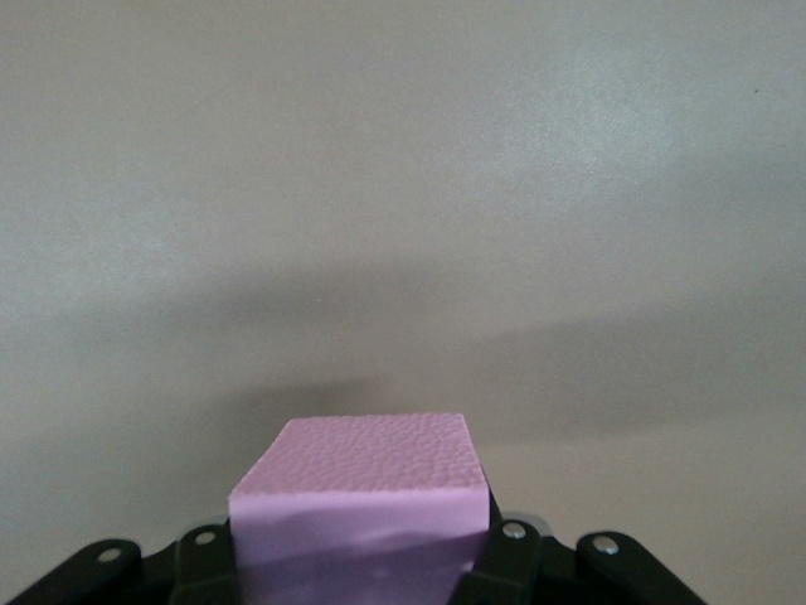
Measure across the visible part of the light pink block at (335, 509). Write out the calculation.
Actual span ≈ 6.0 cm
Edge pixels: (229, 509), (488, 509)
Span in pixels = 488 − 229 = 259 px
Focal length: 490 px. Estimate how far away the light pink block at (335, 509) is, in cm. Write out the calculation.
Depth = focal length × actual span ÷ span in pixels = 490 × 6.0 ÷ 259 = 11.4 cm
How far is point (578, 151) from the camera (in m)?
0.254
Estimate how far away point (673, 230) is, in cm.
25.8
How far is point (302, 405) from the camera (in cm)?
28.3
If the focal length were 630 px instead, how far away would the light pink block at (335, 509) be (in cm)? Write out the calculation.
Depth = focal length × actual span ÷ span in pixels = 630 × 6.0 ÷ 259 = 14.6 cm
